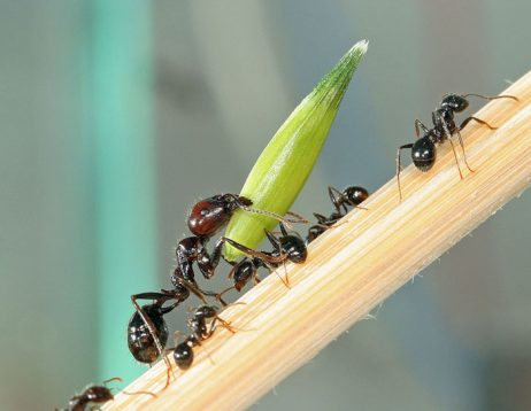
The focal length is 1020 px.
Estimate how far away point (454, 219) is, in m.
0.046
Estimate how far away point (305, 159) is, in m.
0.048
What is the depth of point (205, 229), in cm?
6.3
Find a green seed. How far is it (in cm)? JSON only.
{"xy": [291, 155], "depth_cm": 4.7}
